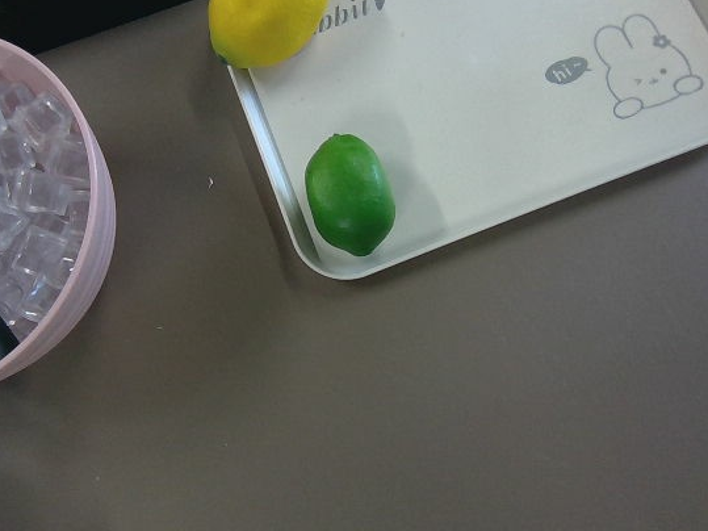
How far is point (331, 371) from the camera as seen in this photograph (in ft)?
1.20

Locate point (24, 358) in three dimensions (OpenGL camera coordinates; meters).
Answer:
(-0.161, -0.045, -0.292)

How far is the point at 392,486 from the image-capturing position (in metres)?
0.35

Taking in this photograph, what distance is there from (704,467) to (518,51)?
0.27 m

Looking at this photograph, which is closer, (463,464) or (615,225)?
(463,464)

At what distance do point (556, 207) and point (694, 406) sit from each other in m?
0.14

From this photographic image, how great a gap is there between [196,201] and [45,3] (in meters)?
0.16

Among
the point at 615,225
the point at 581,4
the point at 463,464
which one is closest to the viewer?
the point at 463,464

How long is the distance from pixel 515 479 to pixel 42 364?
29.3 centimetres

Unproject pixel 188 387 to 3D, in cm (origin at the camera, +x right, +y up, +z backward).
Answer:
(-10.0, -7.4, -36.8)

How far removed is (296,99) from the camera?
0.40 meters

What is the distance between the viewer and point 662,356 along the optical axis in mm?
362

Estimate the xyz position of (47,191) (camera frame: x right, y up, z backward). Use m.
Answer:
(-0.170, 0.041, -0.333)

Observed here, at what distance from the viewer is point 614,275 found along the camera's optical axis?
0.37 meters

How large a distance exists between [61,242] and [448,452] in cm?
24.6

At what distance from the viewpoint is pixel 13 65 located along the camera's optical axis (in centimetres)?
32.0

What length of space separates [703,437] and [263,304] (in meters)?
0.27

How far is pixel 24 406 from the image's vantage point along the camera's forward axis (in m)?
0.37

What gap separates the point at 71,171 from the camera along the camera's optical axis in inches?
13.13

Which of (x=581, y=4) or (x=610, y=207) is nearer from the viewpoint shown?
(x=610, y=207)

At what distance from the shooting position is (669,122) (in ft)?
1.27

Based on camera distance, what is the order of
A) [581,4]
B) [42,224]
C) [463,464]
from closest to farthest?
[42,224], [463,464], [581,4]
